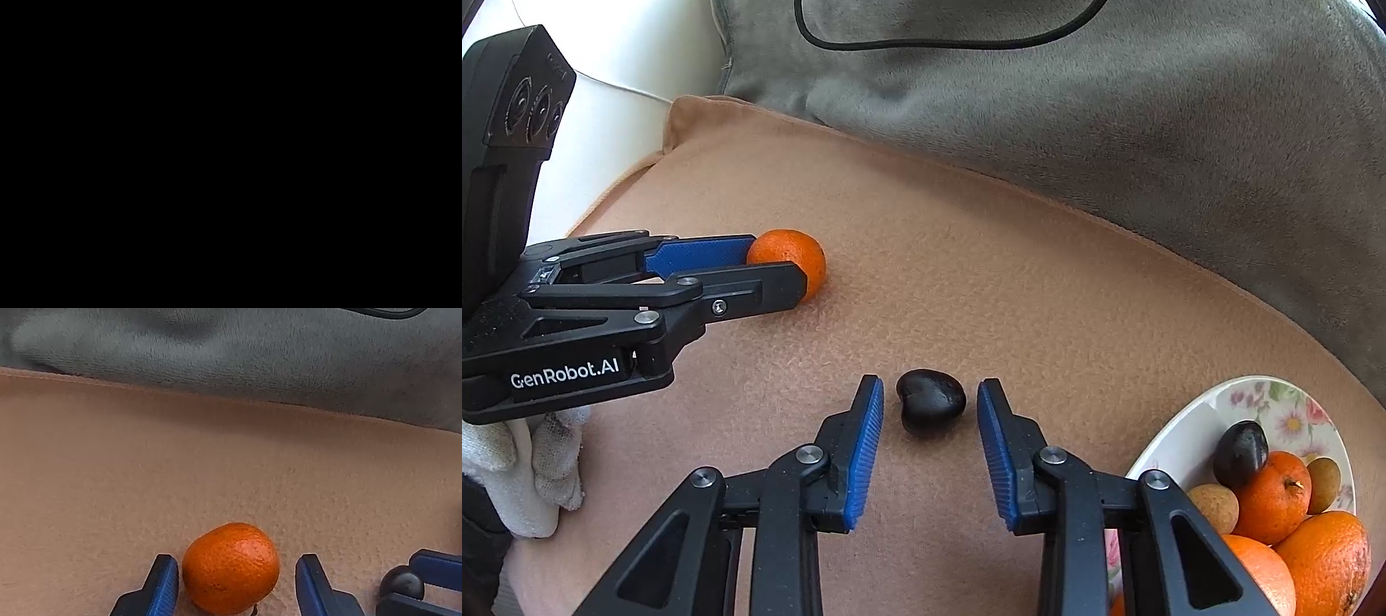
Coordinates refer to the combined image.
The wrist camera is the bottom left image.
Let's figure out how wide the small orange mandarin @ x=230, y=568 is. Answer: The small orange mandarin @ x=230, y=568 measures 1.3 inches across.
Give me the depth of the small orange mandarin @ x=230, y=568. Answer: The scene depth at the small orange mandarin @ x=230, y=568 is 4.5 inches.
